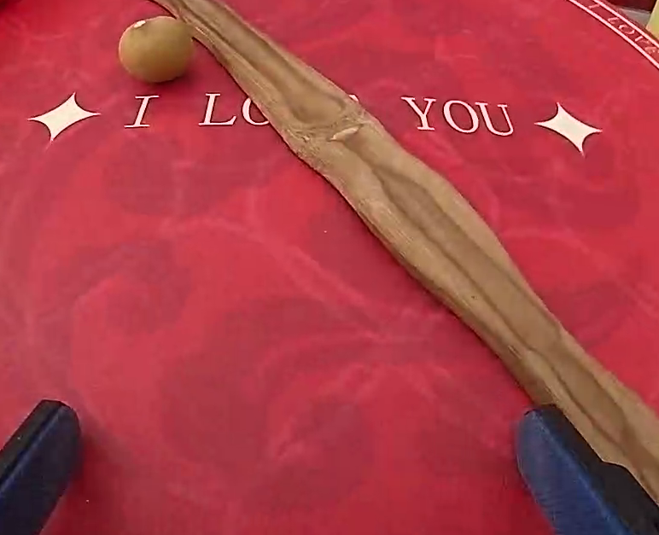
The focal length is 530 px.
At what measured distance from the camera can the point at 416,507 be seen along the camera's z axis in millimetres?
106

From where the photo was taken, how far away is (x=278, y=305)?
5.26 inches

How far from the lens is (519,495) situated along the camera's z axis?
4.25 inches

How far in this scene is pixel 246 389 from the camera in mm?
120

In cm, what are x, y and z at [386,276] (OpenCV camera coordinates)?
(1.5, 0.2, 14.1)

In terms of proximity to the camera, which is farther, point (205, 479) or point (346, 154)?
point (346, 154)

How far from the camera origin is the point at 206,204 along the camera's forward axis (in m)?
0.152

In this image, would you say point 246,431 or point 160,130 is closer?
point 246,431

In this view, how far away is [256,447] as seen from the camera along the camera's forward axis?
0.112 metres

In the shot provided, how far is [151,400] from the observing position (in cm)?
11.6

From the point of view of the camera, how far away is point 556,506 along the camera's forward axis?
8.9 centimetres

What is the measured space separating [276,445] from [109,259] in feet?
0.229

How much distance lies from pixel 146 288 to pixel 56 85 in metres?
0.113

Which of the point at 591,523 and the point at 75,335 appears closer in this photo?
the point at 591,523

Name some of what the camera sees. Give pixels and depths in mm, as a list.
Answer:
- brown round fruit (156, 49): 168 mm
- long wooden back scratcher (376, 175): 150 mm

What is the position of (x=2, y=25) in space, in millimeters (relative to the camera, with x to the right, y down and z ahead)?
(-171, -128, 217)

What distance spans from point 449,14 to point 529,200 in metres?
0.122

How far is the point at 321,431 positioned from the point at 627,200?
13.3 cm
